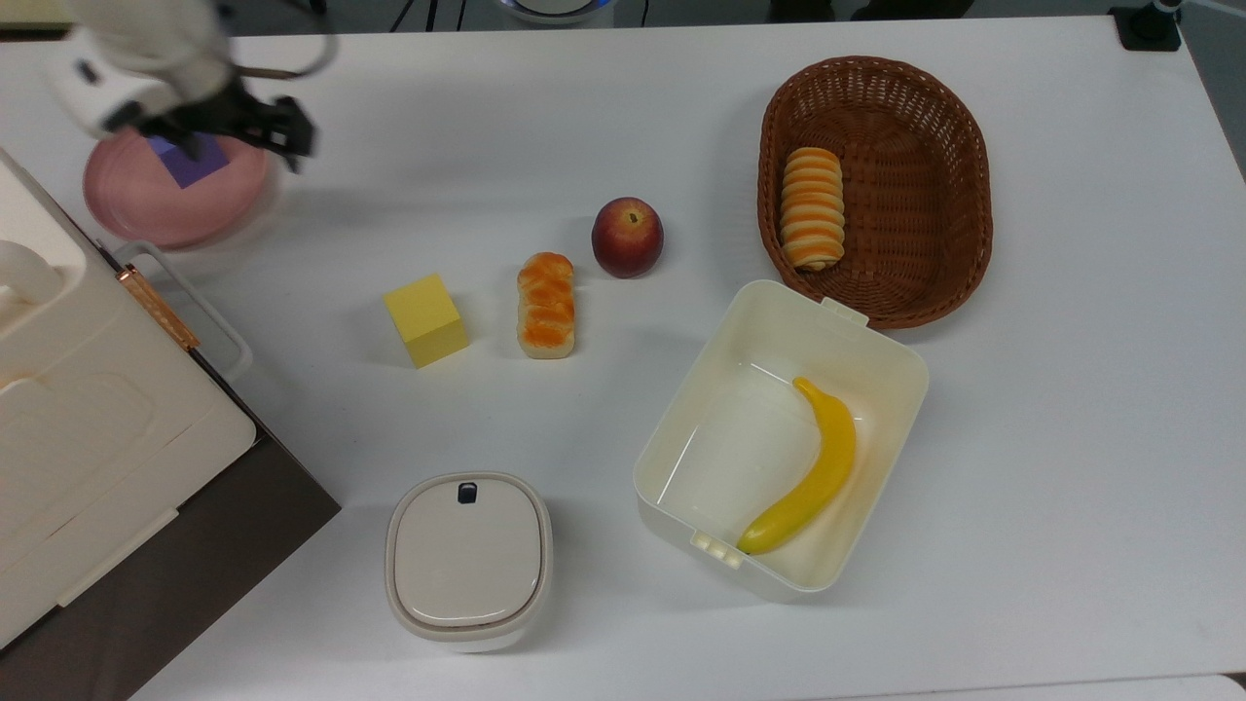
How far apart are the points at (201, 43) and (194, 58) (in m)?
0.012
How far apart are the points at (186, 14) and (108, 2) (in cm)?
6.0
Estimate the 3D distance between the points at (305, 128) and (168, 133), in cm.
11.4
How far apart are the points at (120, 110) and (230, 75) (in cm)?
9.1
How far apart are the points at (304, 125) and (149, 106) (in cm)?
14.5
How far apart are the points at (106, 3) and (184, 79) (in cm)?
9.3
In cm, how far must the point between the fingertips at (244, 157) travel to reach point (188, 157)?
4.8
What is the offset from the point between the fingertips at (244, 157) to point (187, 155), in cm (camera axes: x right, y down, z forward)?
-4.5, 0.2, -1.8
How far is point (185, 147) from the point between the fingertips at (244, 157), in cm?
5.1
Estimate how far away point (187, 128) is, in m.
0.692
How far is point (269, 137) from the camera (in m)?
0.763
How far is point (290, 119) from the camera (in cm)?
73.3
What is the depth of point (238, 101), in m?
0.700
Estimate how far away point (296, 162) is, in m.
0.808
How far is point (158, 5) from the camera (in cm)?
55.5
